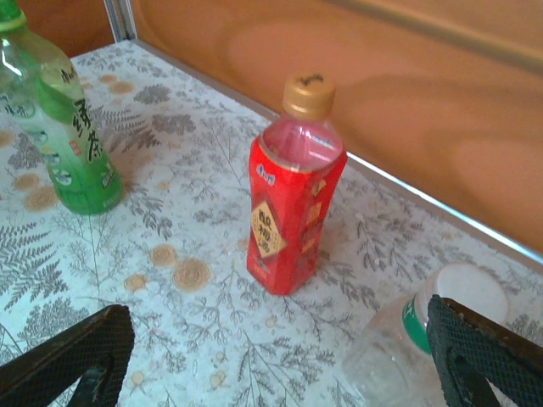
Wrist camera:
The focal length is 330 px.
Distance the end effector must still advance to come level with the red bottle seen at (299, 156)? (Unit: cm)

around 13 cm

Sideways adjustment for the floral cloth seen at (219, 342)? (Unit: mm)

left: 52 mm

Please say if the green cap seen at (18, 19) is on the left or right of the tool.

left

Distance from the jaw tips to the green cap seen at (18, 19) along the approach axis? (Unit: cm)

around 21 cm

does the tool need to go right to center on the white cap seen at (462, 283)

yep

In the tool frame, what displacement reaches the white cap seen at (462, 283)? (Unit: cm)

right: 10 cm / down: 4 cm / forward: 7 cm

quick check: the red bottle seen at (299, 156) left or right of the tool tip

right

